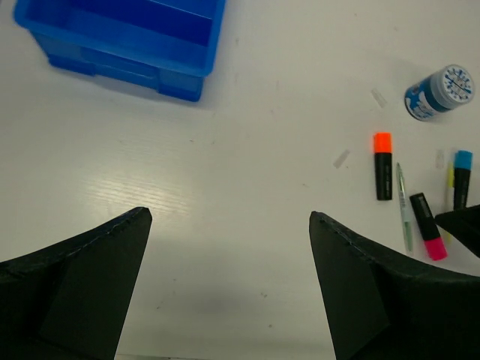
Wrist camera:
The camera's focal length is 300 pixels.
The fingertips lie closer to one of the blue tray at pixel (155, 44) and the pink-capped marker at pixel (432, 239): the blue tray.
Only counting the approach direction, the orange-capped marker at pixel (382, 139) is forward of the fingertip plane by 259 millimetres.
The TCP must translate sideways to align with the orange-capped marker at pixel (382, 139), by 224 millimetres to the right.
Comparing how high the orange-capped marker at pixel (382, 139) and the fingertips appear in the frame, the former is higher.
